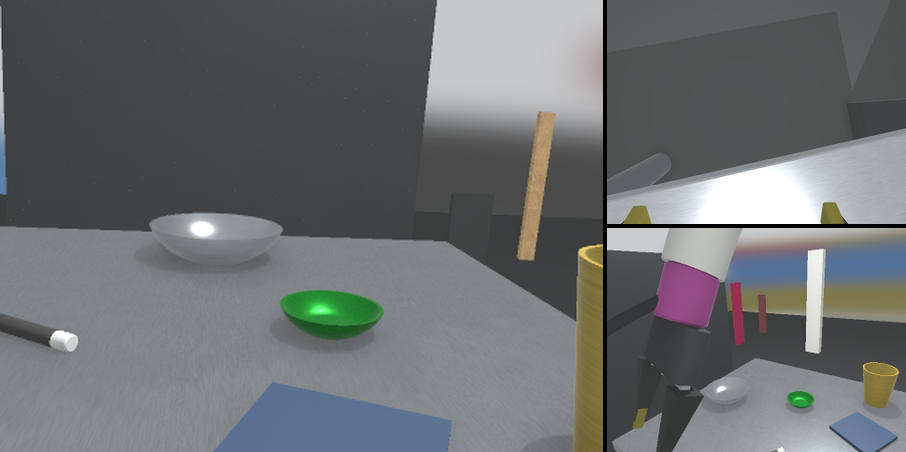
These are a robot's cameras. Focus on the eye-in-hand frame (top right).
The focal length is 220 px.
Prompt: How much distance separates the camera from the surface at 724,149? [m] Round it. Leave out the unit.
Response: 0.95

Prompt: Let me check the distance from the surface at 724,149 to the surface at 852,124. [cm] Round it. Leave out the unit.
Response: 57

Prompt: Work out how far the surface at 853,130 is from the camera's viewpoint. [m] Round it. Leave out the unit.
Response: 0.97

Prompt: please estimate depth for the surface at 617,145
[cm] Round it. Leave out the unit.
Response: 92

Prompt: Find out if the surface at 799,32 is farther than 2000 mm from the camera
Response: no

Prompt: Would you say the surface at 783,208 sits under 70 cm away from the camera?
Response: yes

